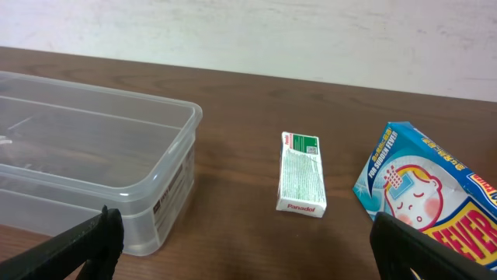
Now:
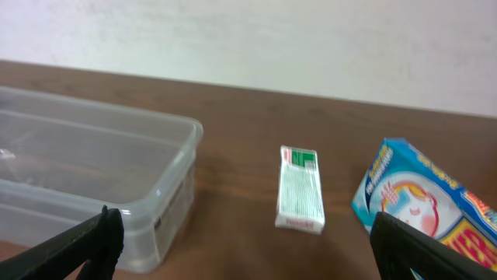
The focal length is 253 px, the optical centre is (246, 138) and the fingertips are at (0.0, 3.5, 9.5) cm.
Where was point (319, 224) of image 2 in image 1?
[321, 209]
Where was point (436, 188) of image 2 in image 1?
[441, 171]
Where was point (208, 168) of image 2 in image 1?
[208, 153]
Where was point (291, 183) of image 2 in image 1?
[292, 167]
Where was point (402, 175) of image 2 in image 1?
[406, 159]
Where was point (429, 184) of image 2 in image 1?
[434, 168]
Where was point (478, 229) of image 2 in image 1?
[484, 211]
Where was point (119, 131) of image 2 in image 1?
[118, 115]
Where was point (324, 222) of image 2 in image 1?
[325, 207]
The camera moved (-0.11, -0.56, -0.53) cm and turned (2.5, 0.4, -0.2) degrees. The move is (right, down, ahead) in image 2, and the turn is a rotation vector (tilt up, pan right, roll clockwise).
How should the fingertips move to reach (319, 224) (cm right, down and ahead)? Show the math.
In image 1: (321, 209)
Lens distortion: small
With the camera's turn undone = (321, 209) rotated by (-2.5, -0.4, 0.2) degrees = (320, 221)
Disparity in y = 221 − 224 = -3 px, too small to triangulate
Depth ≈ 26.5 cm
Right of the camera = (x − centre x) × depth / focal length = (319 − 246) × 26.5 / 253 = 7.6 cm
Down from the camera = (y − centre y) × depth / focal length = (224 − 138) × 26.5 / 253 = 9.0 cm
From the fingertips = (right, down, depth) − fingertips = (7.6, 9.0, 26.5) − (0.0, 3.5, 9.5) = (7.6, 5.5, 17.0) cm
Would closing now pinch that exact spot? no
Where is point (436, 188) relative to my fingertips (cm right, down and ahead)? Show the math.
In image 1: (441, 171)
Lens distortion: small
With the camera's turn undone = (441, 171) rotated by (-2.5, -0.4, 0.2) degrees = (439, 183)
Disparity in y = 183 − 188 = -5 px, too small to triangulate
Depth ≈ 20.8 cm
Right of the camera ≈ 15.8 cm
Down from the camera ≈ 4.1 cm
From the fingertips = (right, down, depth) − fingertips = (15.8, 4.1, 20.8) − (0.0, 3.5, 9.5) = (15.8, 0.6, 11.3) cm
Would closing now pinch that exact spot? no
